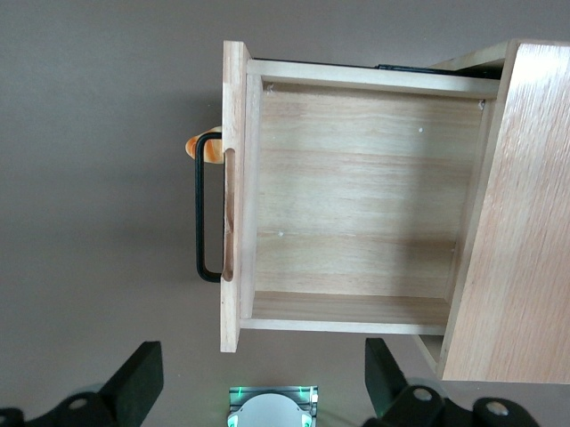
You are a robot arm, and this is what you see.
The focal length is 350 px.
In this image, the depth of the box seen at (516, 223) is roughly 32.0 cm.
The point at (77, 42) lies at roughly 56.3 cm from the camera.
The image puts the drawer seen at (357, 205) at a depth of 43.1 cm.
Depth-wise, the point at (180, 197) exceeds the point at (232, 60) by 35.3 cm.
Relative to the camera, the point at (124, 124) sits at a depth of 60.1 cm.
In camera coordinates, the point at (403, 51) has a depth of 57.8 cm.
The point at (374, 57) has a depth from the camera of 58.0 cm.
